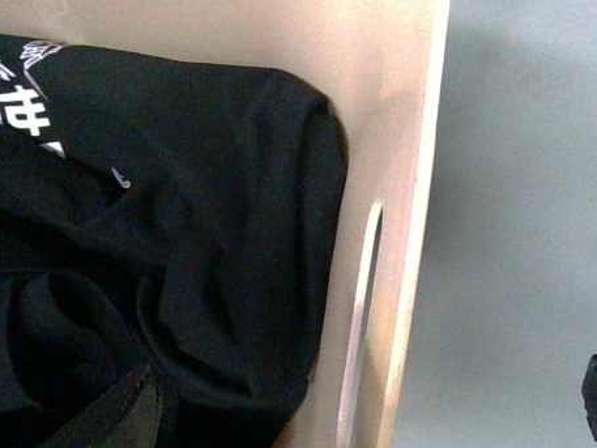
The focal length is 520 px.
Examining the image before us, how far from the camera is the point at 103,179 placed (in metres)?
0.303

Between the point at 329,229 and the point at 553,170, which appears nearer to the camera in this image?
the point at 329,229

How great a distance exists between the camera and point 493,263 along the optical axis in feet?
1.143

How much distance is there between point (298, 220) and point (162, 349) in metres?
0.099

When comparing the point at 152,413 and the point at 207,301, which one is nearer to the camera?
the point at 152,413

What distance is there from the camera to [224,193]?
270 millimetres

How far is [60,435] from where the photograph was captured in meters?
0.078

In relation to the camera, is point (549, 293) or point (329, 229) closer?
point (329, 229)

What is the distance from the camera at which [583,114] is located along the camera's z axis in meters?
0.354

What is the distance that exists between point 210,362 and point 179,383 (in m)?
0.021

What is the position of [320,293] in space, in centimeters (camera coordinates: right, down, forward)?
(1.1, 3.4, 25.6)

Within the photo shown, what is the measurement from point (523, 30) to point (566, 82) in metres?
0.046

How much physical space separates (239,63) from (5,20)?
0.126 meters

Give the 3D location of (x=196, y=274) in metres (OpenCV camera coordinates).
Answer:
(-0.053, 0.027, 0.274)

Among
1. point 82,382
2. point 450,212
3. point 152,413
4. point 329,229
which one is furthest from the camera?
point 450,212

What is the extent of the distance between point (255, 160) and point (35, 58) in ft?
0.441

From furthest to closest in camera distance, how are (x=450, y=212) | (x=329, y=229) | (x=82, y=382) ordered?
(x=450, y=212), (x=82, y=382), (x=329, y=229)

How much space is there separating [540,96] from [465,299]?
0.488ft

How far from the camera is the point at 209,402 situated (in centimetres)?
26.2

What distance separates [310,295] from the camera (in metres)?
0.256

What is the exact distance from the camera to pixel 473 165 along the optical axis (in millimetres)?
352

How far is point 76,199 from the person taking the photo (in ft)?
0.978

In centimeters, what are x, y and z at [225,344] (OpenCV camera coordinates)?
(-3.7, 6.1, 25.9)
